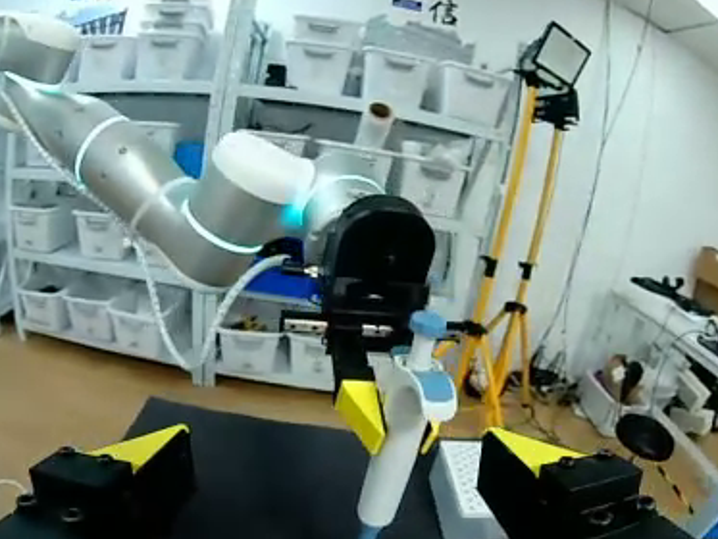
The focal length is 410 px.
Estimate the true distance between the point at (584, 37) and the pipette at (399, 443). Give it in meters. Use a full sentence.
The pipette at (399, 443) lies at a distance from the point at (584, 37) of about 2.682 m.
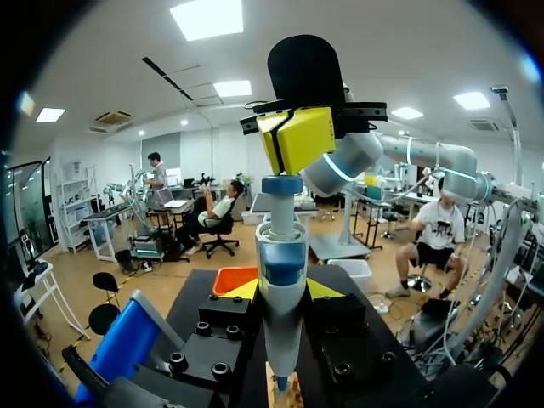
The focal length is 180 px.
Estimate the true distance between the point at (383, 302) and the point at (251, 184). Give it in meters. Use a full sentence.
The point at (251, 184) lies at a distance from the point at (383, 302) of about 4.543 m.
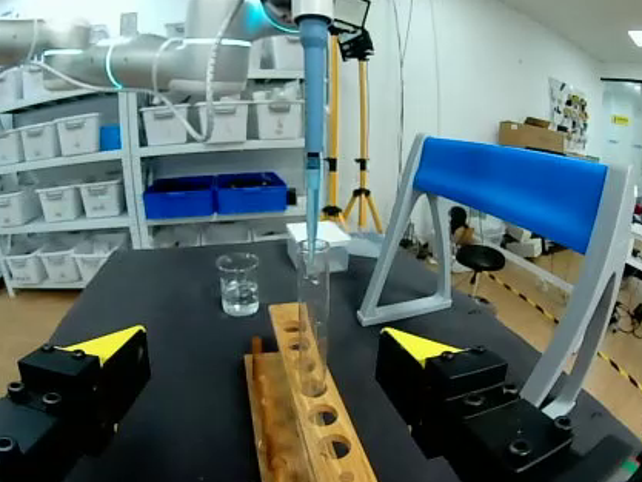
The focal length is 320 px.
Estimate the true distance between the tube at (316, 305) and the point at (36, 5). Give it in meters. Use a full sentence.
The point at (36, 5) lies at a distance from the tube at (316, 305) of about 3.140 m.
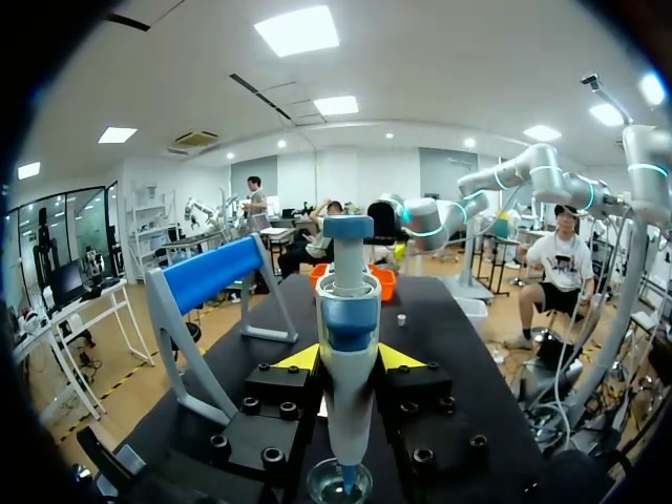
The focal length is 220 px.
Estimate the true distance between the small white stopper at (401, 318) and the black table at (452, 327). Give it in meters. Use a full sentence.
The black table at (452, 327) lies at a distance from the small white stopper at (401, 318) of about 0.150 m.
